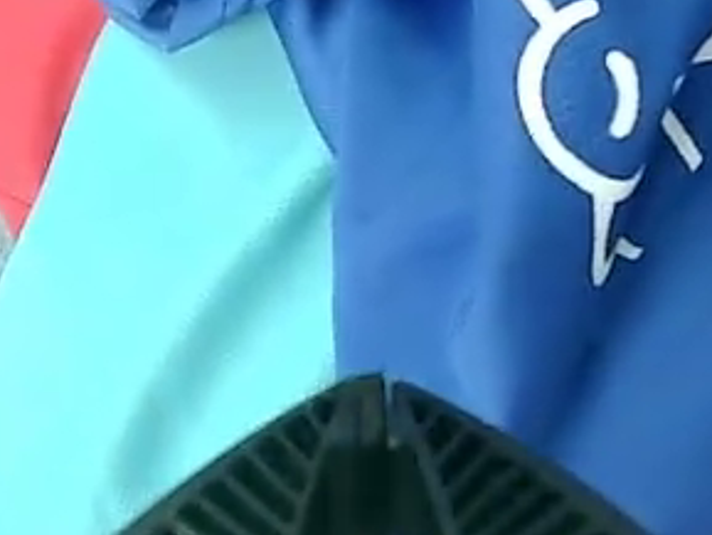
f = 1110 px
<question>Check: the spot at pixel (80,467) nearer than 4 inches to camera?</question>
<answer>no</answer>
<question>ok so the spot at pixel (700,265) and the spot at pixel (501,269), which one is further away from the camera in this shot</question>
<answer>the spot at pixel (700,265)</answer>
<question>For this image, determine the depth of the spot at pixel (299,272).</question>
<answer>8.9 inches</answer>
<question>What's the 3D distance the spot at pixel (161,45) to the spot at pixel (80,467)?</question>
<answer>3.5 inches</answer>
